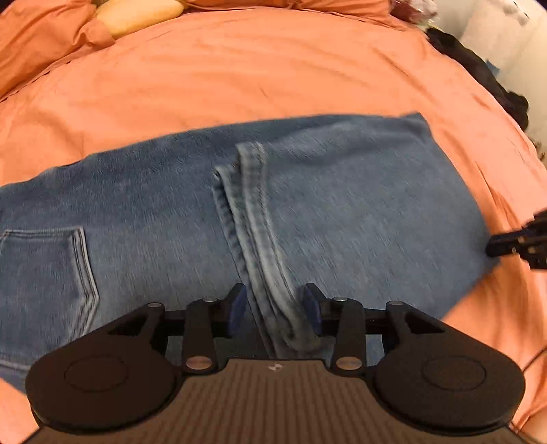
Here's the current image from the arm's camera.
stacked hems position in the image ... (253, 212)
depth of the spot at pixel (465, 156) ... 27.2 cm.
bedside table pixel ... Not in the image.
